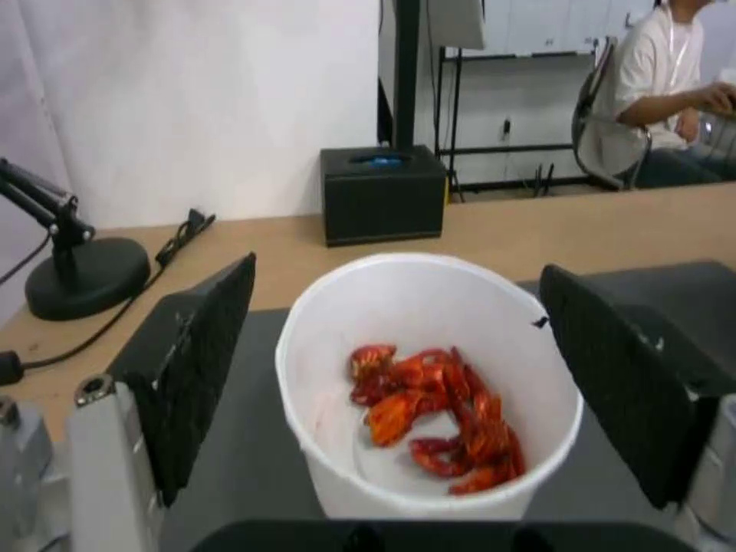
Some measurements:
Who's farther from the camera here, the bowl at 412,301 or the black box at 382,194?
The black box is the farther one.

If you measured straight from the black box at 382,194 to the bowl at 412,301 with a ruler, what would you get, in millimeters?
~241 millimeters

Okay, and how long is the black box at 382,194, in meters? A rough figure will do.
My estimate is 0.20 meters.

